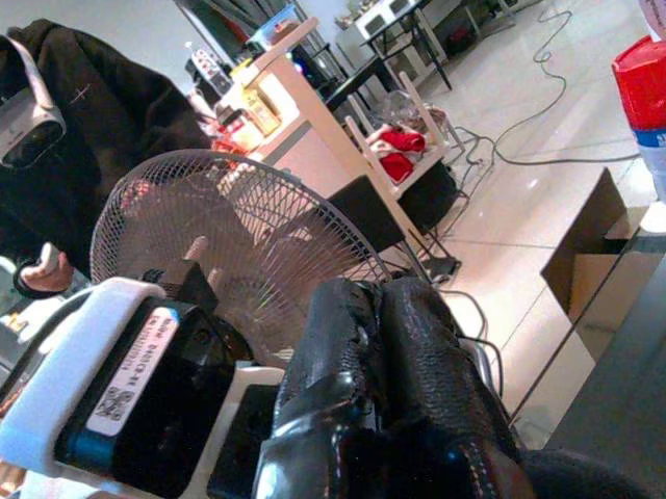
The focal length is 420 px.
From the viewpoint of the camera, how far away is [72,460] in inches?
3.27

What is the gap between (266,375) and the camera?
0.452ft

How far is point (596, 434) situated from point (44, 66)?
1013 mm

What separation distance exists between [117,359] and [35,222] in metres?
0.948

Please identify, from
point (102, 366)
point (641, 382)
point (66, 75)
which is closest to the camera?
point (102, 366)

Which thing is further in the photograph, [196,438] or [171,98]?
[171,98]

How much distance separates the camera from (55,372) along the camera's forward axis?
87 millimetres

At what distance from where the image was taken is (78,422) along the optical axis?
0.083 m

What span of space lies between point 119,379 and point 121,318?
0.57 inches

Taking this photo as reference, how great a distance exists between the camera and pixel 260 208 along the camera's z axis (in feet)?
1.199

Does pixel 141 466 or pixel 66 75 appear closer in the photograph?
pixel 141 466

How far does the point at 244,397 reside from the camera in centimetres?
12.3

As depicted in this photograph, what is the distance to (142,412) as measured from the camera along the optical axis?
3.44 inches

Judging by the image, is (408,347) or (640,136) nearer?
(408,347)

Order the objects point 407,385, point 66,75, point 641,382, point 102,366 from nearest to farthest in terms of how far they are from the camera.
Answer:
1. point 407,385
2. point 102,366
3. point 641,382
4. point 66,75

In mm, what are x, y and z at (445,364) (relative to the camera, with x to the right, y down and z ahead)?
(18, 19, 66)

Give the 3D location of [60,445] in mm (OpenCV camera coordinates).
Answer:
(-52, 39, 82)

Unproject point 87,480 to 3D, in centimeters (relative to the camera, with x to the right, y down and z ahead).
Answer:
(-4.9, 4.8, 8.6)

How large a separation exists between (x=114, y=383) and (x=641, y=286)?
0.456m

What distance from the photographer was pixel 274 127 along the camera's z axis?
1.558m

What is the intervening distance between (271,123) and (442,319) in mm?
1569

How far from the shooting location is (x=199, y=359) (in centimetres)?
10.7

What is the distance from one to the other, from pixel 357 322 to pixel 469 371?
0.064 ft
